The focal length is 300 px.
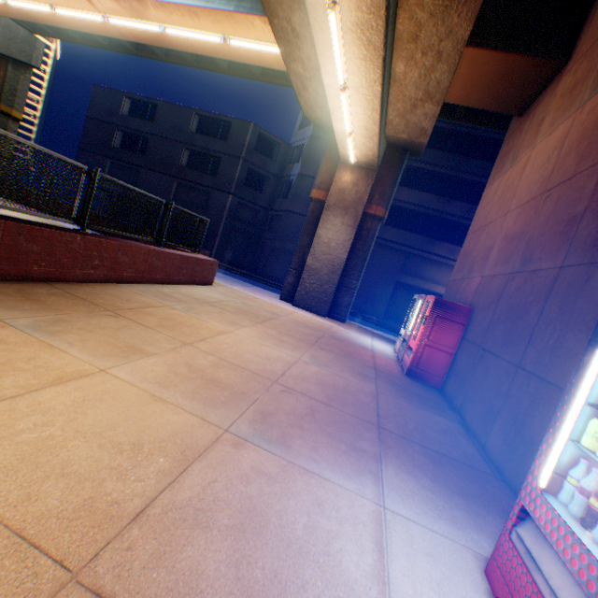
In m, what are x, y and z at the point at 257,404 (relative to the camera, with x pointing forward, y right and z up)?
(3.50, -0.49, -1.23)

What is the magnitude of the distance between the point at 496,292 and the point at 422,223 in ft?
60.1

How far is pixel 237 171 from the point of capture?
25.0m

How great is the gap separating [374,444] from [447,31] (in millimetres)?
7442

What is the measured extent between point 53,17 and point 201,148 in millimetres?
14484

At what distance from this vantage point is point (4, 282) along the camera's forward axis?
4590mm

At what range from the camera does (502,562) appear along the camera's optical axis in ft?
6.70

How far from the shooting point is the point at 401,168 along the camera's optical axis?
11.9 m

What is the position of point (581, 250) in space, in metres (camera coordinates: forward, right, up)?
(3.78, 3.57, 0.61)

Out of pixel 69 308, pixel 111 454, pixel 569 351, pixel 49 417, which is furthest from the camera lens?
pixel 69 308

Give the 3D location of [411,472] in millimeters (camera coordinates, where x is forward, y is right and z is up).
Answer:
(3166, 1192, -1835)

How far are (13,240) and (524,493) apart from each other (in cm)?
684

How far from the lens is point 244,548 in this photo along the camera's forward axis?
1.77m

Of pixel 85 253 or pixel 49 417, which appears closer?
pixel 49 417

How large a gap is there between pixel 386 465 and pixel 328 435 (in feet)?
2.16

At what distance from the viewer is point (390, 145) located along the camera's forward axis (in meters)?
11.8

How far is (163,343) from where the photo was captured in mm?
4332

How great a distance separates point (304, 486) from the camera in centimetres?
244

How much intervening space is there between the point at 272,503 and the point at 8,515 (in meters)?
1.49

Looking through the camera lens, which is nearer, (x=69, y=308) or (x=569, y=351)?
(x=569, y=351)

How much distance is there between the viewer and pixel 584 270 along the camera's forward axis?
360 cm

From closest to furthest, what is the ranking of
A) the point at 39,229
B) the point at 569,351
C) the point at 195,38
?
the point at 569,351, the point at 39,229, the point at 195,38

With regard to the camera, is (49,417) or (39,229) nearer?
(49,417)
